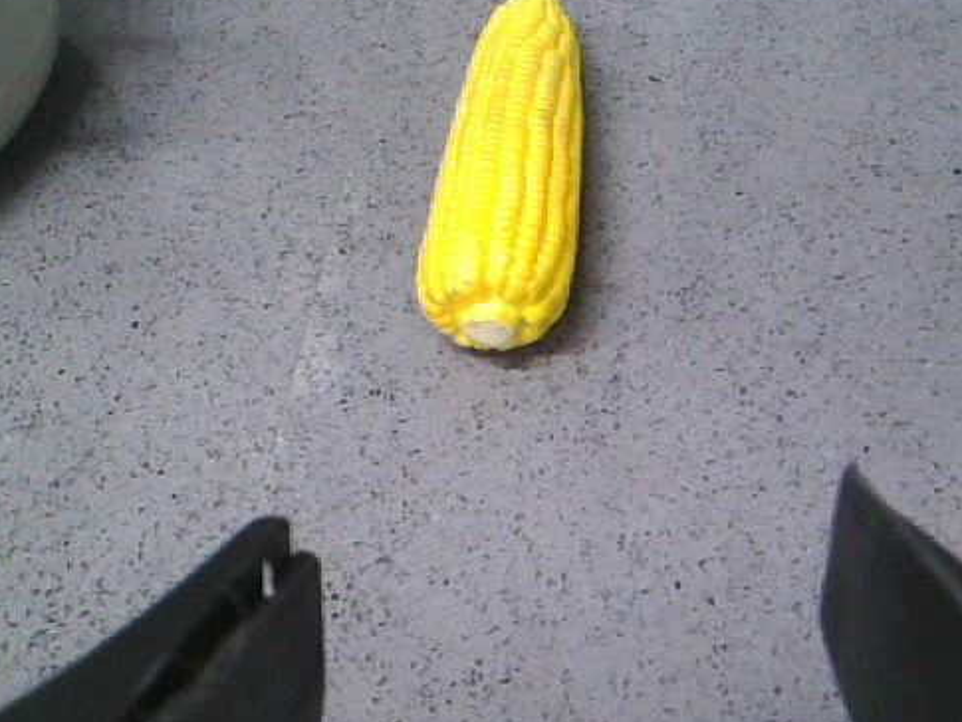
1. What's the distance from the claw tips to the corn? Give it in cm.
20.1
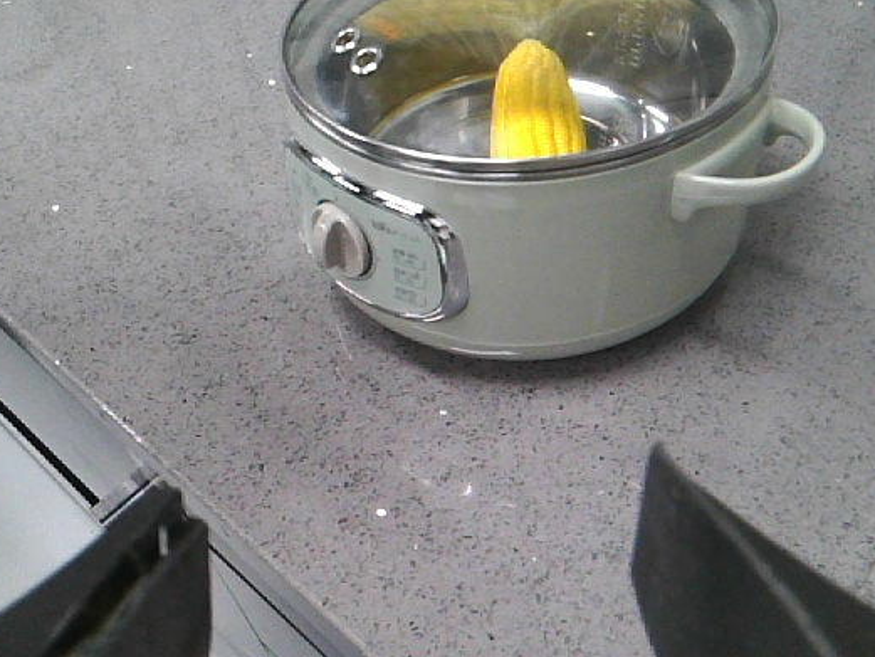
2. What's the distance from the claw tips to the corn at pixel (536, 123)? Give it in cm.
33.7
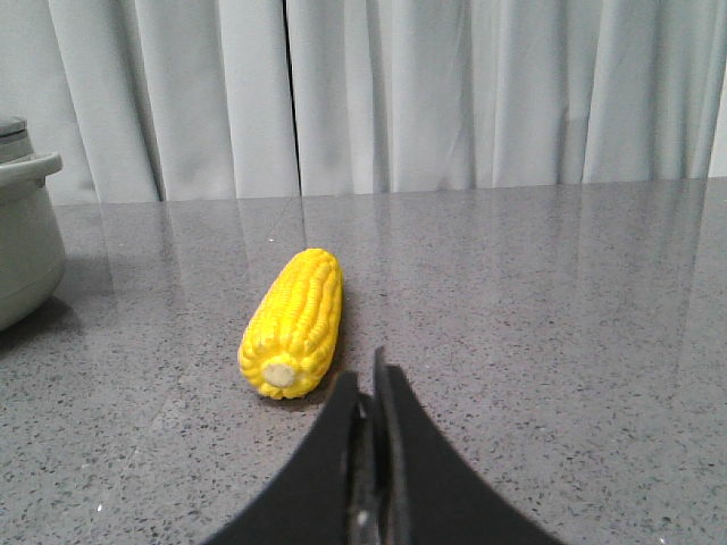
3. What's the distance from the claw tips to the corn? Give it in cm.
18.3
